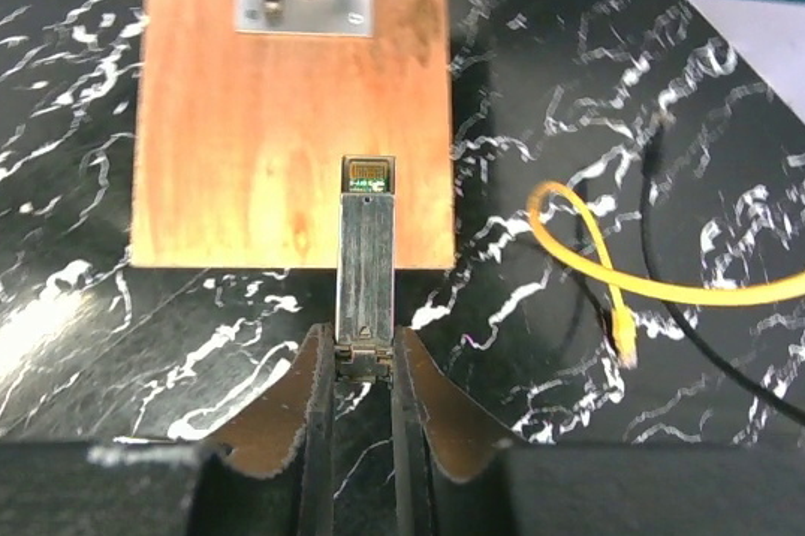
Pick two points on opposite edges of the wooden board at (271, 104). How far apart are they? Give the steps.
Physical size ≈ 22.1 cm
Opposite edges: (139, 104), (448, 104)
Size in the image = 448 − 139 = 309 px
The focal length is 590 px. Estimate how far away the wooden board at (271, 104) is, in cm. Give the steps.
Depth = focal length × physical size / size in the image = 590 × 22.1 / 309 = 42.2 cm
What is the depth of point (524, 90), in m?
0.457
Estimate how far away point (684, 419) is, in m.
0.431
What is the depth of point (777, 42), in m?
0.460
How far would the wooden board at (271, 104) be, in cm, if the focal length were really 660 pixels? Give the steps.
Depth = focal length × physical size / size in the image = 660 × 22.1 / 309 = 47.2 cm
